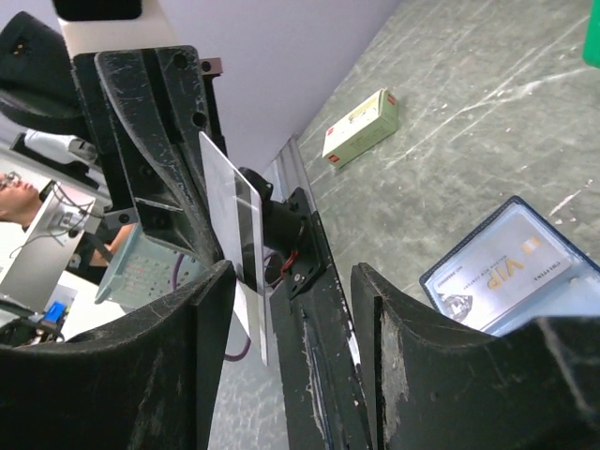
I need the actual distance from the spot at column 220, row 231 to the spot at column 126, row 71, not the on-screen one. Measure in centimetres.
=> 10.0
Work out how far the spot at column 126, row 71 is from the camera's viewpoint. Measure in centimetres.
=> 18.2
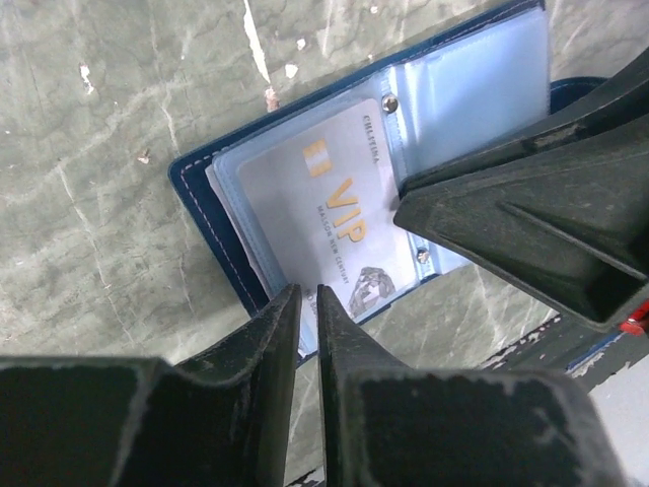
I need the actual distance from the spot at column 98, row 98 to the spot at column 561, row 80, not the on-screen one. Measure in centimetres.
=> 19.1
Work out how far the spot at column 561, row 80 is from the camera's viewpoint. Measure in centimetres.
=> 18.2
